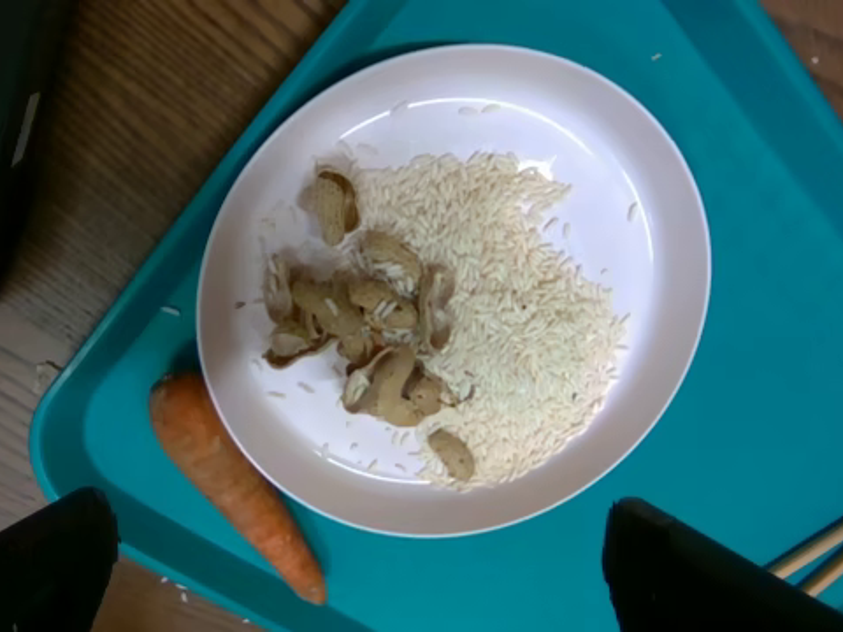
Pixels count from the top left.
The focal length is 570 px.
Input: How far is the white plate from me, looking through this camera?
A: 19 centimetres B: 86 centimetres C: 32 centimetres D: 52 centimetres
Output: A
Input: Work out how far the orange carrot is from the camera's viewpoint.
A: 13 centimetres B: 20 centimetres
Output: B
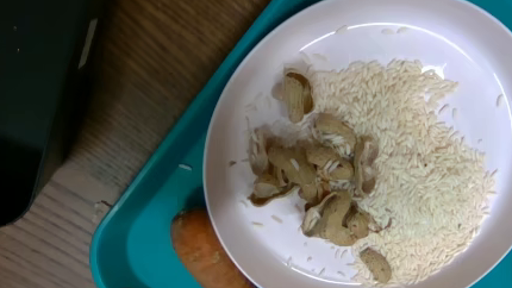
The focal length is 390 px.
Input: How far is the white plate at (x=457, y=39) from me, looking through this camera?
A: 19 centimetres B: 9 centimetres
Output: A
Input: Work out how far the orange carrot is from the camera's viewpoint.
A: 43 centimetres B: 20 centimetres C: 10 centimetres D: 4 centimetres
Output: B
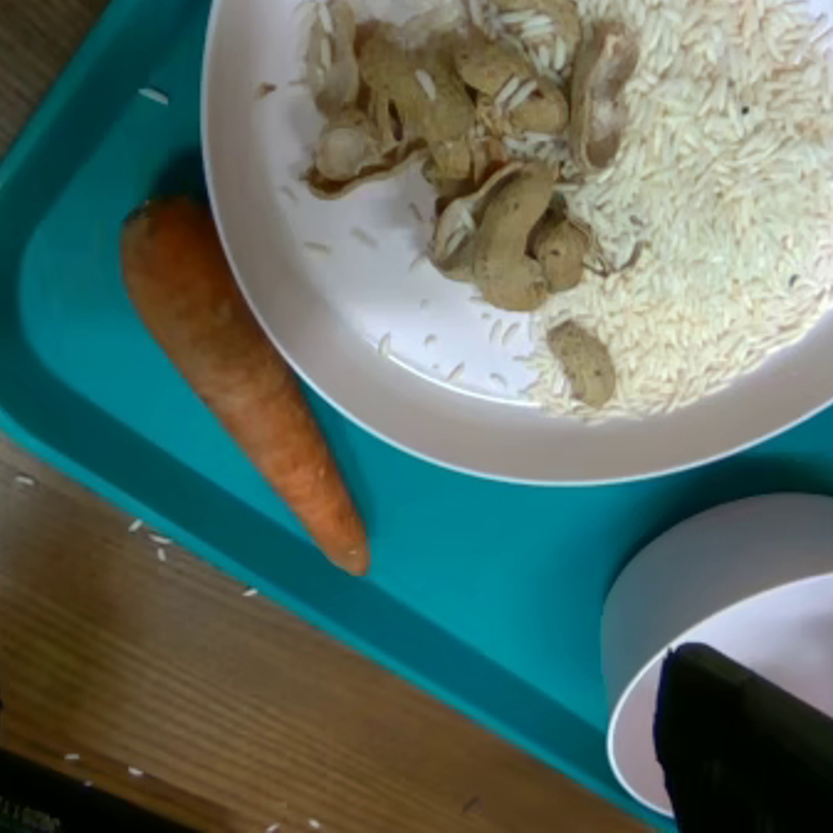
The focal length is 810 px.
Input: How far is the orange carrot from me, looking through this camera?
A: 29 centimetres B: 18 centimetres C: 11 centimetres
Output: B
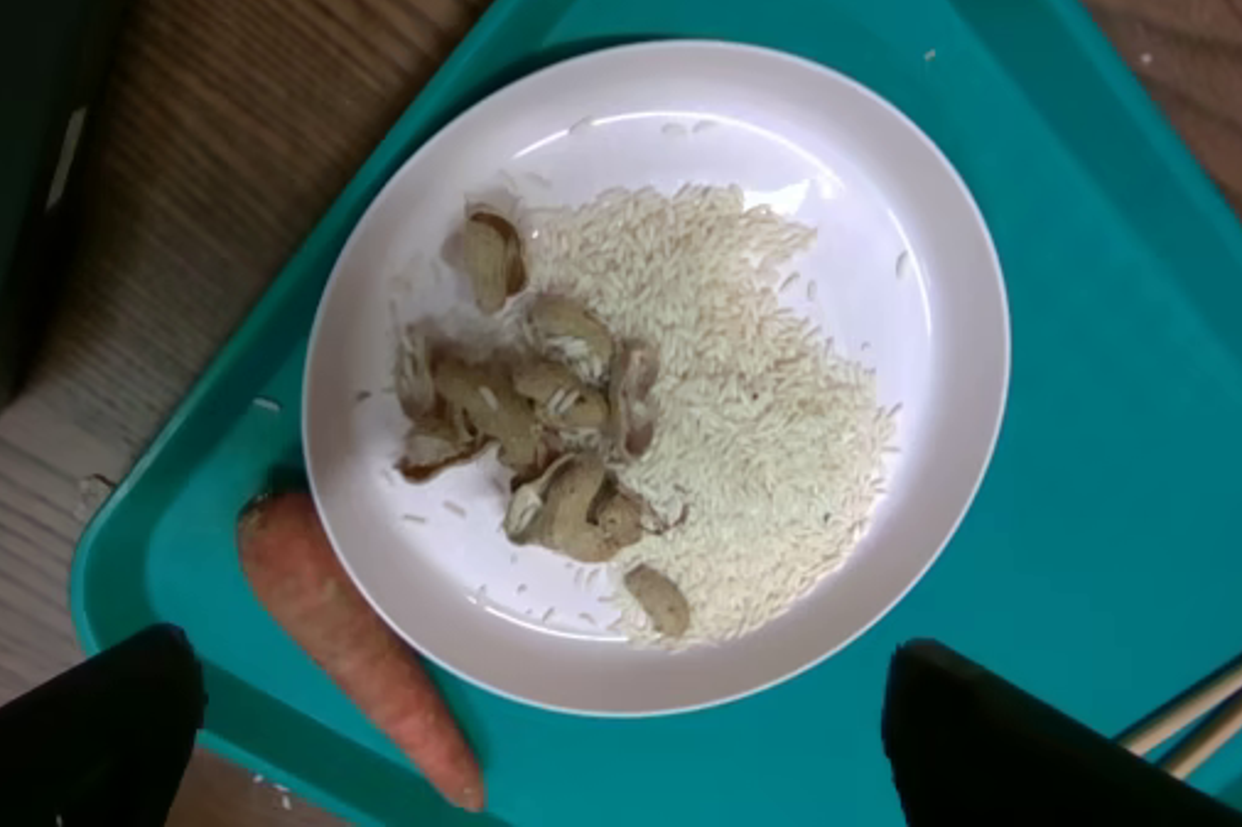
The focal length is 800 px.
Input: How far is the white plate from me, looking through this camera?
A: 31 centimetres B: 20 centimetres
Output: B
